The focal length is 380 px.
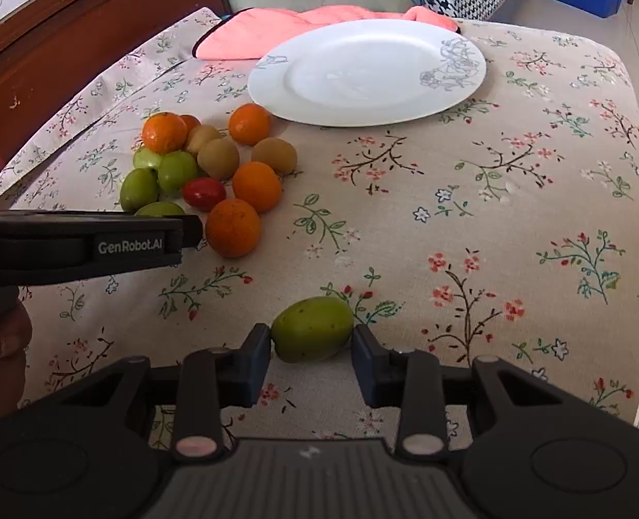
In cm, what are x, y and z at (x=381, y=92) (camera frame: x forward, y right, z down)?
(27.7, 4.9, -13.0)

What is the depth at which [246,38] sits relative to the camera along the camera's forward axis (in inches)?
14.76

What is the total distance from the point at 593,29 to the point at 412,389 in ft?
5.47

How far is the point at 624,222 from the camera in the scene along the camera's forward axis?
0.581 ft

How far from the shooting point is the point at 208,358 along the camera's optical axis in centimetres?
9.0

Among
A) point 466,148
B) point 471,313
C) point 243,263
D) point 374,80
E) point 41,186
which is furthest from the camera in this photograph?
point 41,186

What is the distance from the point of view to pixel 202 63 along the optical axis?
1.346 feet

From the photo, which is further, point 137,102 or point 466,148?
point 137,102

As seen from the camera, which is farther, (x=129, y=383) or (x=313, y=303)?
(x=313, y=303)

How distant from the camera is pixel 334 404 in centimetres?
15.8

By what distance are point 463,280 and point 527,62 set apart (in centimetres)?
26.0

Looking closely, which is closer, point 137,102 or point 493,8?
point 137,102

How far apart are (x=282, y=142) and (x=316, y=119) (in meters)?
0.04

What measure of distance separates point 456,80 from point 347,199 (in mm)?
142

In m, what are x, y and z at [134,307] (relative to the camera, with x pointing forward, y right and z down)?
(0.203, -0.106, 0.028)

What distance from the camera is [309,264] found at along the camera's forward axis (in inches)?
7.89

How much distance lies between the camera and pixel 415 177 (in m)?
0.22

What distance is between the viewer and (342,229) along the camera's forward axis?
209mm

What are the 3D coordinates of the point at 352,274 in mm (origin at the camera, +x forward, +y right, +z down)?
(193, 16, 8)

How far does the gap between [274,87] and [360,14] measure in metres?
0.17

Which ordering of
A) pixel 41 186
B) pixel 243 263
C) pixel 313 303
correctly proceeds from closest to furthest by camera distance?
pixel 313 303, pixel 243 263, pixel 41 186

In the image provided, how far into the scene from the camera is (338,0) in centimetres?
45.0

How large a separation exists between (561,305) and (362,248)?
0.11 metres
